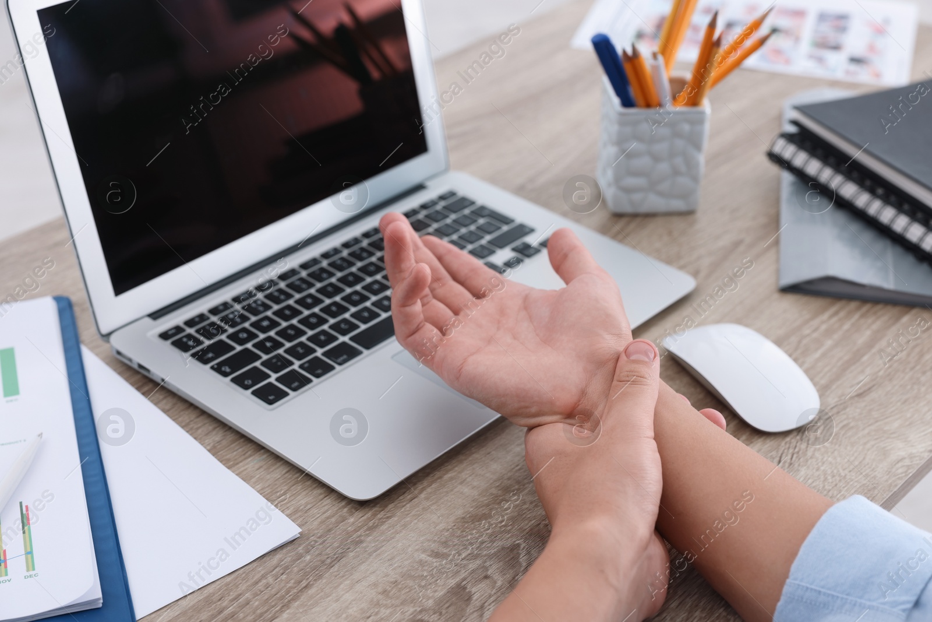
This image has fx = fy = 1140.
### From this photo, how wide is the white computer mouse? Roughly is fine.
around 2 inches

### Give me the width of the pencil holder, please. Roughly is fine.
around 3 inches

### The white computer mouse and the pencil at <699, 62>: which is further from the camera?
the pencil

